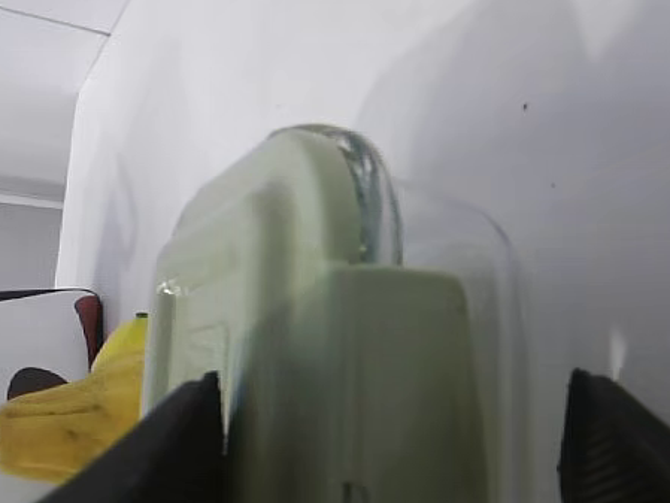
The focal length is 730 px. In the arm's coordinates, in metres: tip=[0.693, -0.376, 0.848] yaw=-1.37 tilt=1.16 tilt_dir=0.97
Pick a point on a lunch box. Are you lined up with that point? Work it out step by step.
Lunch box: pixel (351, 432)
Where the gripper would land if it went straight down: (391, 421)
Offset right in the image ≈ 0.010 m (measured in the arm's xy plane; from this camera angle, the point appears left of the landing spot)
Offset up in the image ≈ -0.002 m
Image right, in the arm's axes = (cos(yaw), sin(yaw)) = (cos(-1.37), sin(-1.37)) = (0.199, -0.980)
Image up, in the arm's axes = (-sin(yaw), cos(yaw)) = (0.980, 0.199)
Move = offset right × image right + offset up × image up = 0.010 × (0.199, -0.980) + (-0.002) × (0.980, 0.199) = (0.000, -0.010) m
Target = tip + move = (0.693, -0.376) + (0.000, -0.010) = (0.693, -0.386) m
Distance to move = √(0.000² + (-0.010)²) = 0.010 m
Lined up (within 0.02 m)? 0.010 < 0.02, so yes
